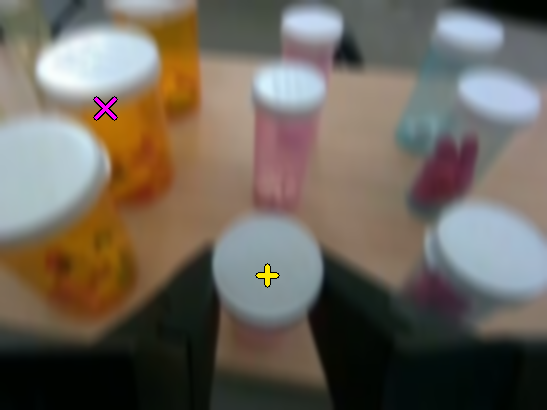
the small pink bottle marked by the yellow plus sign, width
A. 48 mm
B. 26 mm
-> B. 26 mm
